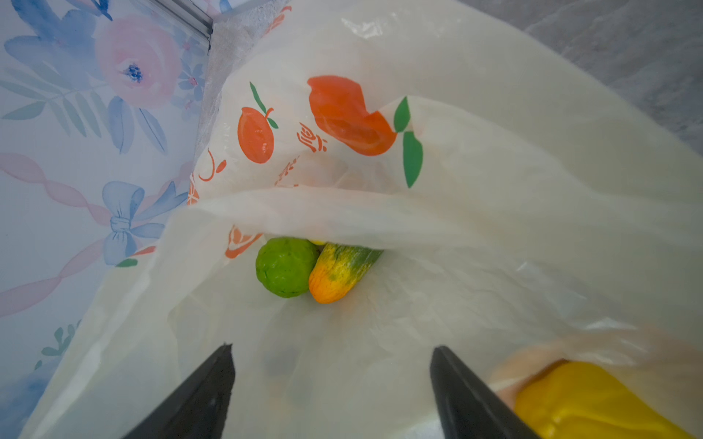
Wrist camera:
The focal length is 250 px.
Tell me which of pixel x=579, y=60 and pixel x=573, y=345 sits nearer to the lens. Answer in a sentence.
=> The nearer one is pixel x=573, y=345.
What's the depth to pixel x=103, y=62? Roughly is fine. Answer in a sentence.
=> The camera is 40 cm from pixel x=103, y=62.
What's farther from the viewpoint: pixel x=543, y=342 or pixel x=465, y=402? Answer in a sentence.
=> My answer is pixel x=543, y=342.
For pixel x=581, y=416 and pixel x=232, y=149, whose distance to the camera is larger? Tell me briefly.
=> Pixel x=232, y=149, by depth.
